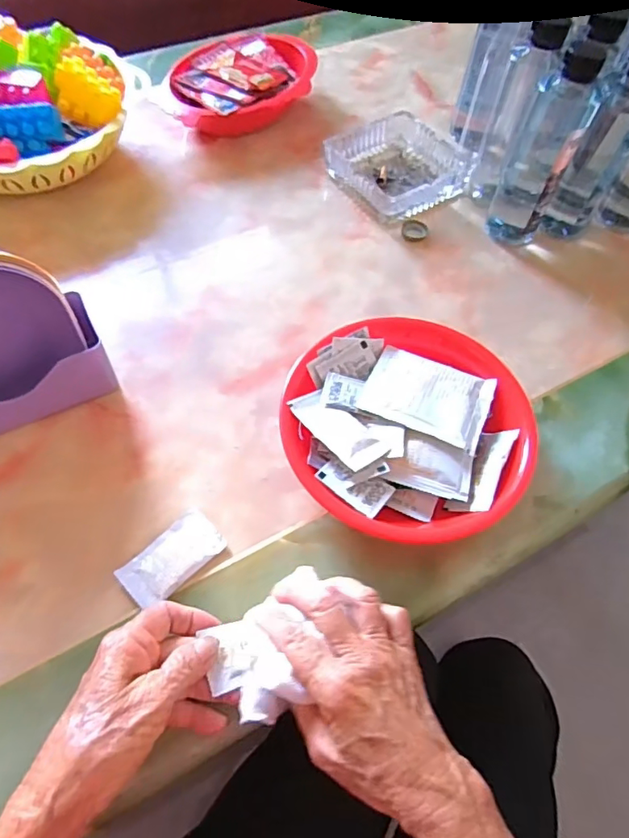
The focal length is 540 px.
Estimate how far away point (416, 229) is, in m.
0.56
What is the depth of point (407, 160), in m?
0.58
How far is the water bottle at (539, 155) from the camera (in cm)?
50.6
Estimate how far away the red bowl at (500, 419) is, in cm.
42.7
